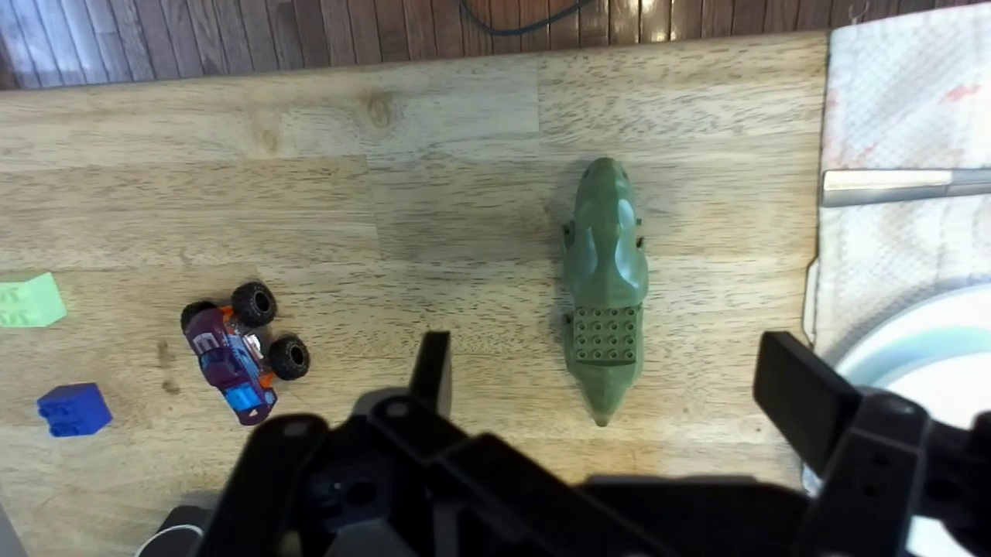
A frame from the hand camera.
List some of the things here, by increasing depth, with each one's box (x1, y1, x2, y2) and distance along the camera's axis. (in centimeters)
1. white paper towel: [806, 4, 991, 364]; 26.8 cm
2. green toy crocodile: [563, 158, 649, 426]; 27.3 cm
3. white bowl: [835, 285, 991, 557]; 30.2 cm
4. toy monster truck: [180, 282, 310, 425]; 33.3 cm
5. light green toy block: [0, 272, 67, 328]; 37.1 cm
6. blue toy block: [37, 383, 112, 437]; 39.8 cm

